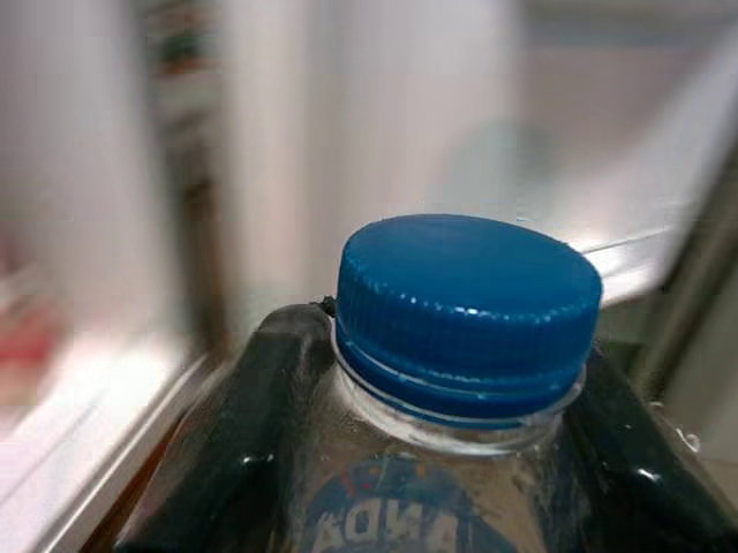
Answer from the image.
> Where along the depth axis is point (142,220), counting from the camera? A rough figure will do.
26 centimetres
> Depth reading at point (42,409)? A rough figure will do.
29 centimetres
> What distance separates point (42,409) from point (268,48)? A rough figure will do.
25 centimetres
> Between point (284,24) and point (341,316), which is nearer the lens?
point (341,316)
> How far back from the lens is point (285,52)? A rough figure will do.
20 centimetres
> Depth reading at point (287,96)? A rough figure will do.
21 centimetres
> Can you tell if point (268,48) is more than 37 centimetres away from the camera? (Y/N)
N
